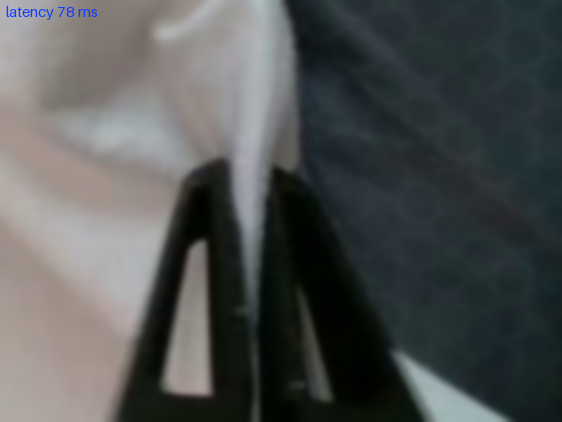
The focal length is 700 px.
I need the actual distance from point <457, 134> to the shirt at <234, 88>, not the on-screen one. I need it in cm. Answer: 4.3 cm
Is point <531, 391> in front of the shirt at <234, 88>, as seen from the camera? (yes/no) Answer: No
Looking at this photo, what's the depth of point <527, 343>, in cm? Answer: 14.0 cm
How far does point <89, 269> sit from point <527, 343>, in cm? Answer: 8.4 cm
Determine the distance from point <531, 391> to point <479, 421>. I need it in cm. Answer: 1.2 cm
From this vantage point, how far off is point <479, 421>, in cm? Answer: 14.2 cm
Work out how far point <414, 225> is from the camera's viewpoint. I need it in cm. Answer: 13.7 cm
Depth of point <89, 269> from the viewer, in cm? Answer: 12.8 cm
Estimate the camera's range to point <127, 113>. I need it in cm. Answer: 12.4 cm
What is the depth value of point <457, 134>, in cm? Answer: 13.2 cm
